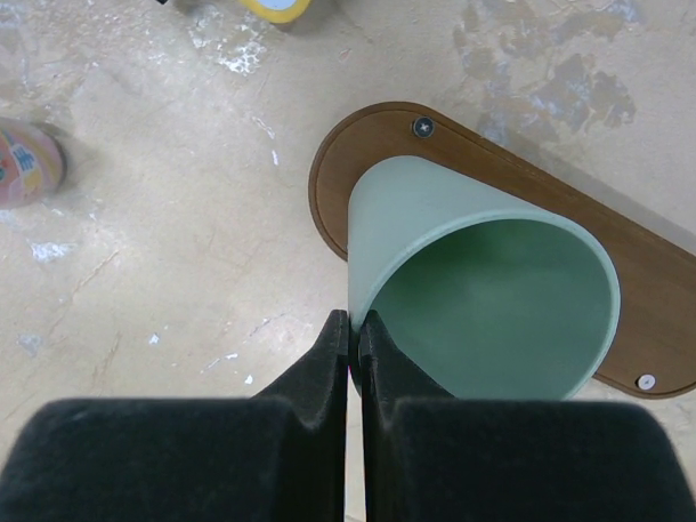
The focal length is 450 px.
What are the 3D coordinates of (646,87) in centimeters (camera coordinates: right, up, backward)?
(18.7, 10.9, -27.5)

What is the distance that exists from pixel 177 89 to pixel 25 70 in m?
0.087

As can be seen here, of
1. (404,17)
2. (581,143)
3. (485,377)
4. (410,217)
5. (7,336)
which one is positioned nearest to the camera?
(410,217)

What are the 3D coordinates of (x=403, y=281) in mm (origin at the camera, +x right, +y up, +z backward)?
(27, -10, -221)

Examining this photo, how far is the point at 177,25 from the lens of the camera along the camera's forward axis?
26.0 cm

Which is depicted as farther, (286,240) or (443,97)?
(286,240)

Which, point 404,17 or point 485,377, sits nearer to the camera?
point 485,377

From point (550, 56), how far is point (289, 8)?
0.517 ft

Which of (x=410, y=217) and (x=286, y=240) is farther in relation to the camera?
(x=286, y=240)

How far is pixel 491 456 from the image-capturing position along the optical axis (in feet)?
0.103

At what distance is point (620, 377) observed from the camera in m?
0.299

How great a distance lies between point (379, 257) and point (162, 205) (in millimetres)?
203

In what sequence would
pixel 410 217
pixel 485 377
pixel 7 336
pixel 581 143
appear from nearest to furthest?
1. pixel 410 217
2. pixel 485 377
3. pixel 581 143
4. pixel 7 336

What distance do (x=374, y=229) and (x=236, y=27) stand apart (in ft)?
0.570

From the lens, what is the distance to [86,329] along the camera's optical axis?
0.308 meters

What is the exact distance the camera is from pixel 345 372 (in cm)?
9.1

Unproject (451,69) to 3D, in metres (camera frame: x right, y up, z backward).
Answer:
(0.062, 0.115, -0.269)

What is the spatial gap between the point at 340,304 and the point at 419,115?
0.434 ft

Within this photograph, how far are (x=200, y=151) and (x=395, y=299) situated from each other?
15.8 centimetres

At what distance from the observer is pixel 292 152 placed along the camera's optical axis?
28.0 cm

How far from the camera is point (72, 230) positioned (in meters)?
0.290

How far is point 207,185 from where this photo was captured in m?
0.284

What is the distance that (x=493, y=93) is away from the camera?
10.77 inches
